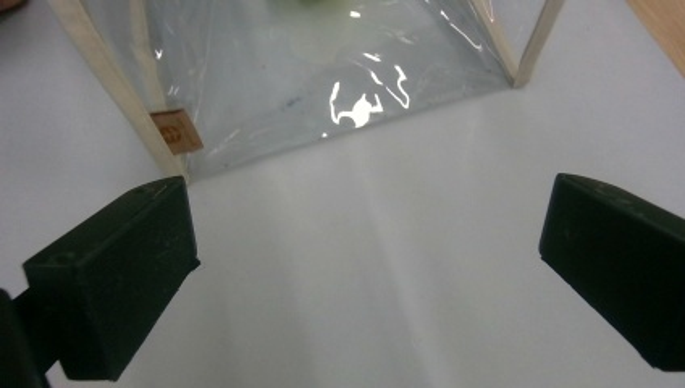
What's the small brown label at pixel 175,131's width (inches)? 0.7 in.
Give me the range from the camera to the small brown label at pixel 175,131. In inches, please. 7.6 in.
